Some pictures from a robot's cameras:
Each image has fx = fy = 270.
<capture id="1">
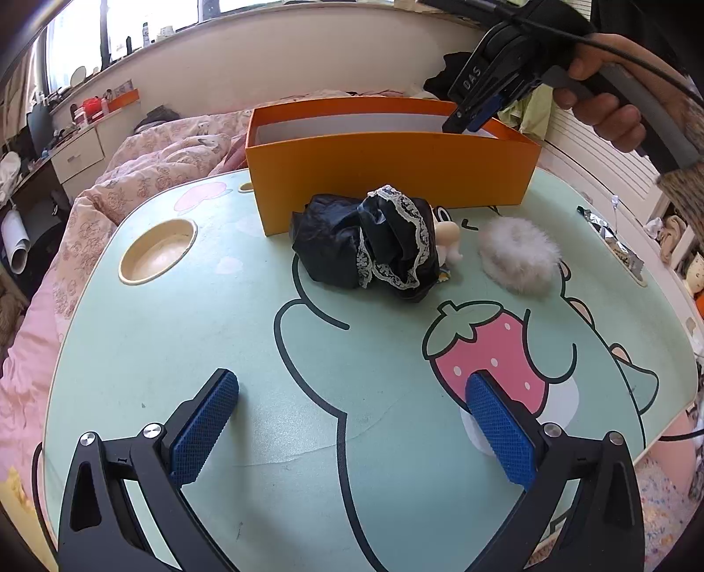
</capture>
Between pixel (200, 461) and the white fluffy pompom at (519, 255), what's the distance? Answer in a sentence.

They're about 17.8 centimetres apart.

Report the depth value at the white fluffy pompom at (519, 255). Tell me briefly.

13.2 centimetres.

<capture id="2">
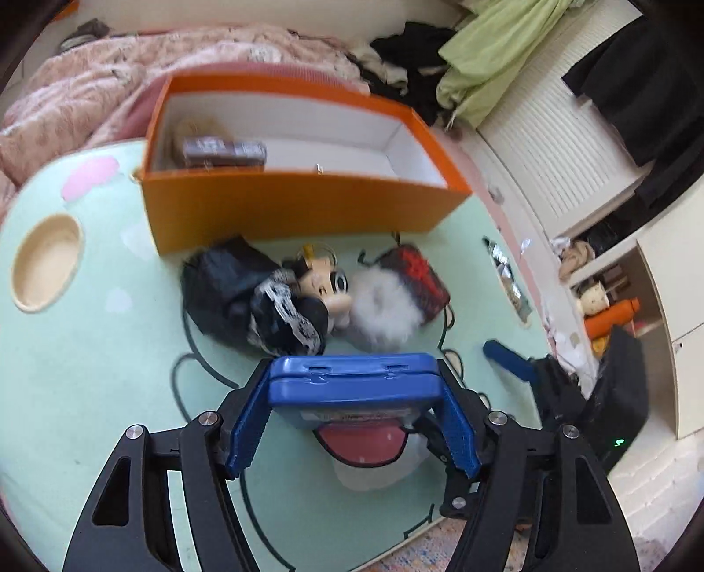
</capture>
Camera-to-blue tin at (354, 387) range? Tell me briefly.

Around 8.8 centimetres.

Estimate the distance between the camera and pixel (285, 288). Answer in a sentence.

That's 12.8 centimetres.

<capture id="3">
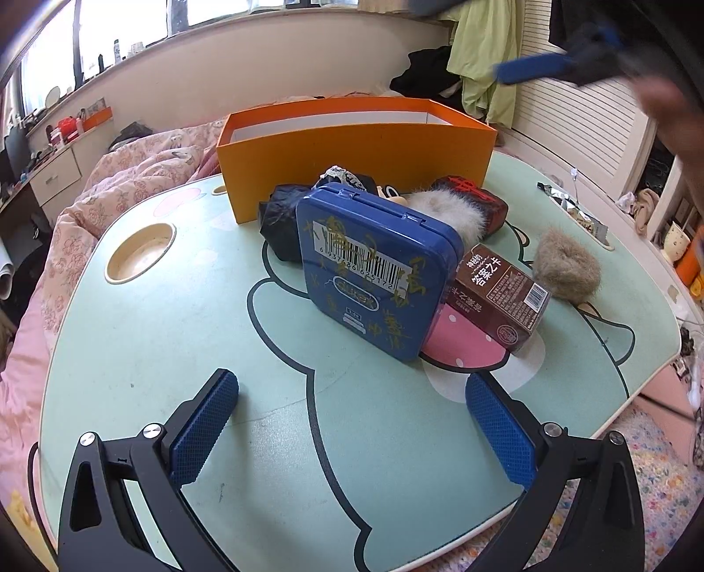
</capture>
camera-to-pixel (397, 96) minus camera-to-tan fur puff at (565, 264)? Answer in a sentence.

It's 90.2 centimetres deeper.

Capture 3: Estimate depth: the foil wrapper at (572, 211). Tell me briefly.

Depth: 22.7 centimetres.

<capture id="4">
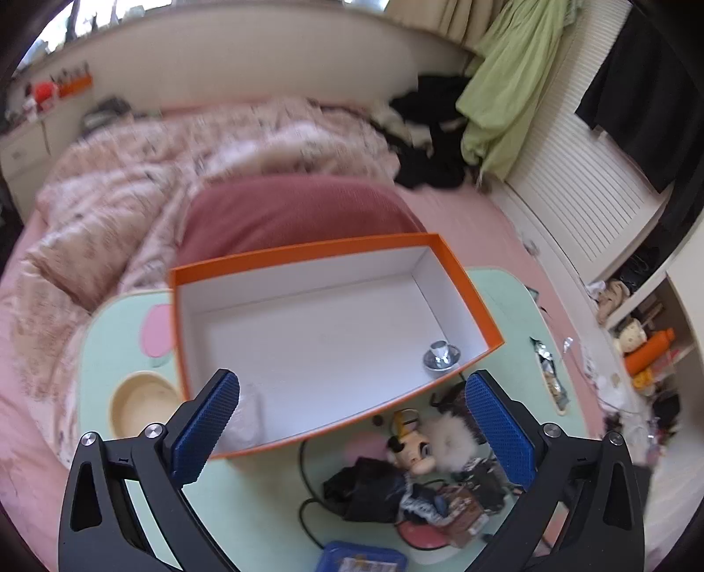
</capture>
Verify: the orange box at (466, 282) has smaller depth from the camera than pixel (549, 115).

yes

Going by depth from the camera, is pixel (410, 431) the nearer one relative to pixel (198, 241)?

yes

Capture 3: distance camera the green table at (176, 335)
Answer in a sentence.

It's roughly 13.1 centimetres from the lens.

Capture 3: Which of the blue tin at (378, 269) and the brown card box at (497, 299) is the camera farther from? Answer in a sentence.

The brown card box sits farther back.

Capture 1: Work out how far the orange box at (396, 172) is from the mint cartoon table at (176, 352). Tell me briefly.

17.3 centimetres or so.

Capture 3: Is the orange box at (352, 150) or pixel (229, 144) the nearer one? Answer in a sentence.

The closer one is pixel (229, 144).

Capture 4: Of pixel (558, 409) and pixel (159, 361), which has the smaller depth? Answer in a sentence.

Pixel (159, 361) is in front.

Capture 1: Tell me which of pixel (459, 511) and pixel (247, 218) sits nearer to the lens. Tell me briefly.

Should be pixel (459, 511).

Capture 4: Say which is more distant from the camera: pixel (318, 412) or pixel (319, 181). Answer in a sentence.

Pixel (319, 181) is deeper.

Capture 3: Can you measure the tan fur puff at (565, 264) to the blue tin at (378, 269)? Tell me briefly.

Roughly 14.0 centimetres.

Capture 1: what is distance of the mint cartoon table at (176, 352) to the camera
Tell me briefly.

Roughly 12.1 centimetres.

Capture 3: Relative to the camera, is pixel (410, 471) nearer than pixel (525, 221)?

yes

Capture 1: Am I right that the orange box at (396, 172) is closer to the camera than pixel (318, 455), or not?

no

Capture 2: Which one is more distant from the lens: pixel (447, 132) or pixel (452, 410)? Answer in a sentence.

It's pixel (447, 132).

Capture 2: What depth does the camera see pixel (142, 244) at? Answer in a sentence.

I'd estimate 13.5 centimetres.

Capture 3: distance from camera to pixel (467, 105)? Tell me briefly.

84.2 centimetres, roughly.

